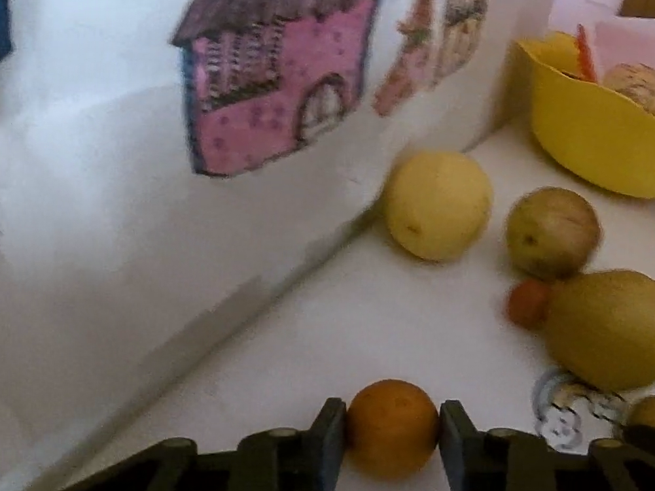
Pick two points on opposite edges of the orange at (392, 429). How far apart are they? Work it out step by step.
Actual size ~ 3.3 cm
Opposite edges: (391, 482), (393, 379)
Apparent size = sqrt((393 - 391)**2 + (482 - 379)**2) = 103 px
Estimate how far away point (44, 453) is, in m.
0.115
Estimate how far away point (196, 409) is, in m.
0.159
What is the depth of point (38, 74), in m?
0.068
